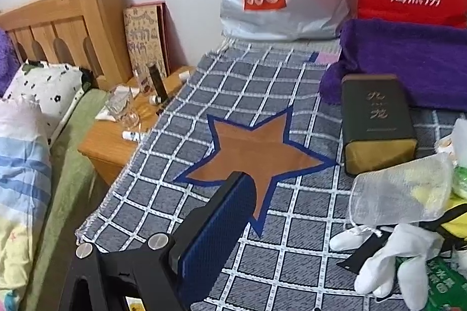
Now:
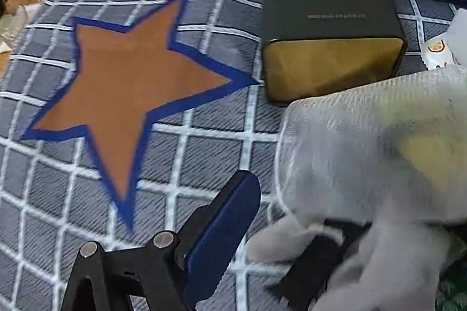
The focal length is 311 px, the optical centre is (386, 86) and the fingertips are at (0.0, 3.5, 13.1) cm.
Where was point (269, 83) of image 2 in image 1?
[347, 165]
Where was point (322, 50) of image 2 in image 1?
[374, 147]
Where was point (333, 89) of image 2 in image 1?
[380, 168]
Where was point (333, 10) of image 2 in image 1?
[380, 126]
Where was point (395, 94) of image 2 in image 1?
[412, 169]
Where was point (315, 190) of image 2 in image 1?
[368, 215]
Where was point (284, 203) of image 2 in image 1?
[353, 221]
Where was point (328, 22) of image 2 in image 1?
[377, 133]
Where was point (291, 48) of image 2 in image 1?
[359, 146]
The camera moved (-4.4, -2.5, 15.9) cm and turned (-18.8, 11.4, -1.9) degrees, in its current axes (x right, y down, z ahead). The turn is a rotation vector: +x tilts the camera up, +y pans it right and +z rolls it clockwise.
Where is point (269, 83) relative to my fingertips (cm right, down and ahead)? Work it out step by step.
In image 1: (347, 165)
Lens distortion: too large to triangulate
Depth ≈ 17.0 cm
Right of the camera ≈ -6.7 cm
Down from the camera ≈ -0.1 cm
Offset = (right, down, depth) - fingertips = (-6.7, -0.1, 17.0) - (0.0, 3.5, 13.1) = (-6.7, -3.6, 3.9) cm
Between the fingers? no
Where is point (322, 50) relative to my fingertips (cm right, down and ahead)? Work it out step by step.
In image 1: (374, 147)
Lens distortion: too large to triangulate
Depth ≈ 15.7 cm
Right of the camera = (x - centre x) * depth / focal length = (322 - 386) * 15.7 / 311 = -3.2 cm
Down from the camera = (y - centre y) * depth / focal length = (50 - 86) * 15.7 / 311 = -1.8 cm
Offset = (right, down, depth) - fingertips = (-3.2, -1.8, 15.7) - (0.0, 3.5, 13.1) = (-3.2, -5.3, 2.6) cm
Between the fingers? no
